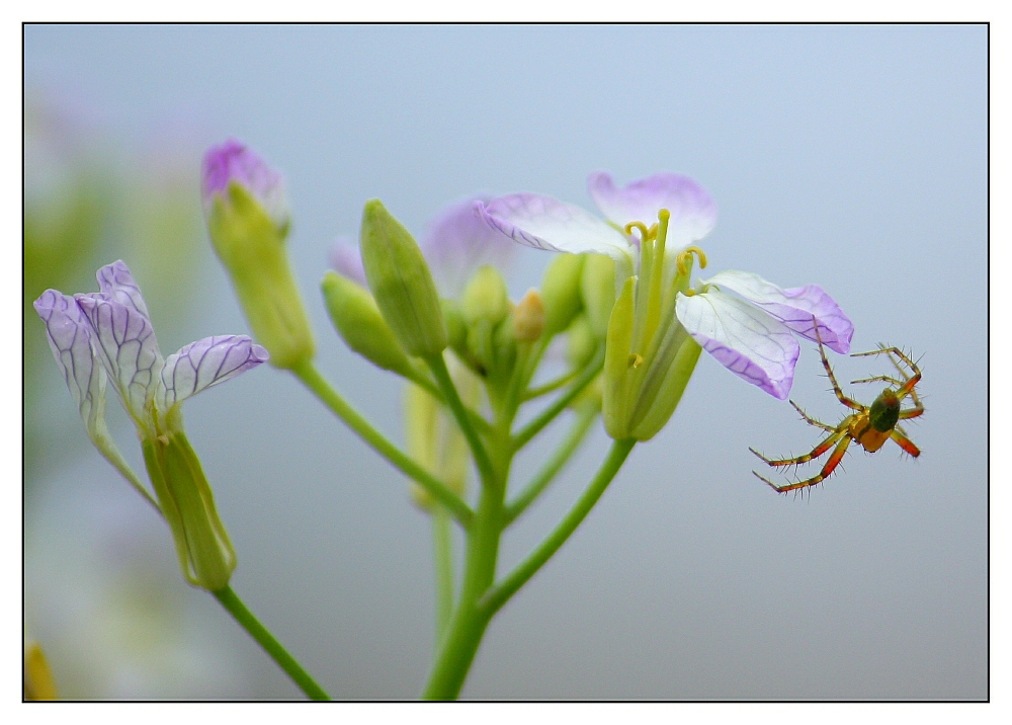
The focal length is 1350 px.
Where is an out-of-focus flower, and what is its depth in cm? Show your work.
Pixel: (147, 404)
Opposite edges: (98, 270), (226, 583)
Size in the image = √((226 - 98)² + (583 - 270)²) = 338 px
Real size ≈ 1.7 cm
Depth = focal length × real size / size in the image = 1350 × 1.7 / 338 = 6.8 cm
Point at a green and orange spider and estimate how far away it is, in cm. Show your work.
Pixel: (862, 419)
Opposite edges: (773, 488), (919, 371)
Size in the image = √((919 - 773)² + (488 - 371)²) = 187 px
Real size ≈ 1.1 cm
Depth = focal length × real size / size in the image = 1350 × 1.1 / 187 = 7.9 cm
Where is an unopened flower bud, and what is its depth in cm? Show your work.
Pixel: (256, 248)
Opposite edges: (224, 145), (292, 366)
Size in the image = √((292 - 224)² + (366 - 145)²) = 231 px
Real size ≈ 1.4 cm
Depth = focal length × real size / size in the image = 1350 × 1.4 / 231 = 8.2 cm
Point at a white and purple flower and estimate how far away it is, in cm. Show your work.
Pixel: (702, 309)
Opposite edges: (478, 203), (845, 351)
Size in the image = √((845 - 478)² + (351 - 203)²) = 396 px
Real size ≈ 2.0 cm
Depth = focal length × real size / size in the image = 1350 × 2.0 / 396 = 6.8 cm
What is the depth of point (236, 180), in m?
0.081
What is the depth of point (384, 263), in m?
0.072
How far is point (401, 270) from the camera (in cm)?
7.2
